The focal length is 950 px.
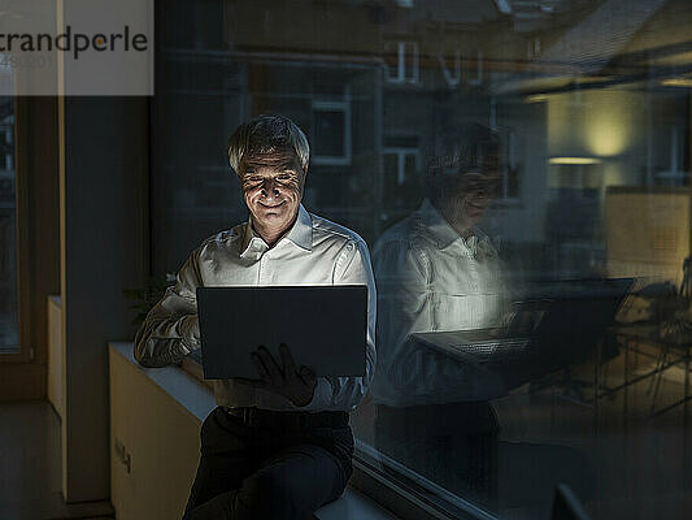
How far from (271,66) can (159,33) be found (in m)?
1.91

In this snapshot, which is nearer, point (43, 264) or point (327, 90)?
point (327, 90)

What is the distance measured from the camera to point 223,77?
3696 mm

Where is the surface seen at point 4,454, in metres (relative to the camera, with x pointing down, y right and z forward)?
(1.13, -1.98, 5.52)

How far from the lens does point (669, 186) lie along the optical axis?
4.11ft

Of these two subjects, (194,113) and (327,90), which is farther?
(194,113)

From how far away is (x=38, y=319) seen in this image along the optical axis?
23.1 ft

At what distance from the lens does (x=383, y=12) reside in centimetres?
218

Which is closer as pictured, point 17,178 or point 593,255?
point 593,255

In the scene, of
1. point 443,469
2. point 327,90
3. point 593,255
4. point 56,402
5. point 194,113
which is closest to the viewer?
point 593,255

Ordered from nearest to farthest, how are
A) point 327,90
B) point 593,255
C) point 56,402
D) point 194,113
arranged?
point 593,255
point 327,90
point 194,113
point 56,402

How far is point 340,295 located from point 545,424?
46 centimetres

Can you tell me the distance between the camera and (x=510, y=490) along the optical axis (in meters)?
1.71

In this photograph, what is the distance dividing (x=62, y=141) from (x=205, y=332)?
3080 millimetres

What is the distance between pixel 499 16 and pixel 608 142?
0.40 meters

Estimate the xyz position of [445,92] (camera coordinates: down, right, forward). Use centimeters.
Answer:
(-33, 20, 189)

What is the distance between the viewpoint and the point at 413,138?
80.3 inches

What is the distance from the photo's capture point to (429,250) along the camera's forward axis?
6.45 ft

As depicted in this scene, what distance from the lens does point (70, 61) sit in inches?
181

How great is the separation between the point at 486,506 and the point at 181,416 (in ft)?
5.33

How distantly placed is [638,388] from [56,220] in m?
6.25

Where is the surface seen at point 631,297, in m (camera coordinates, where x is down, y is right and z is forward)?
(0.05, 0.40, 1.34)

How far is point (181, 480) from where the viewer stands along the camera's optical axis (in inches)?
127
